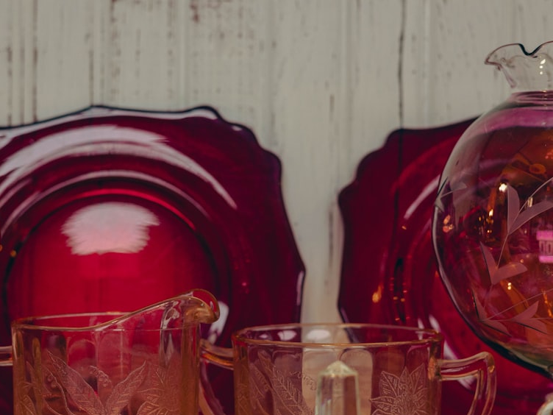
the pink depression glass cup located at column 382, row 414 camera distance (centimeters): 60.1
